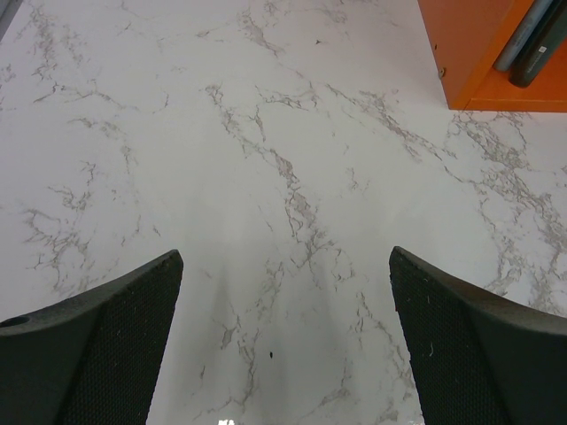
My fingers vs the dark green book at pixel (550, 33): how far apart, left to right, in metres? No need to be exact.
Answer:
0.19 metres right
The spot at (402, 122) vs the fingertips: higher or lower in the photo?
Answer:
higher
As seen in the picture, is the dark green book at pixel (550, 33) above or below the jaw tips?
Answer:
above
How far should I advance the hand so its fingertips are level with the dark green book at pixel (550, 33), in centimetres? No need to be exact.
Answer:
around 17 centimetres
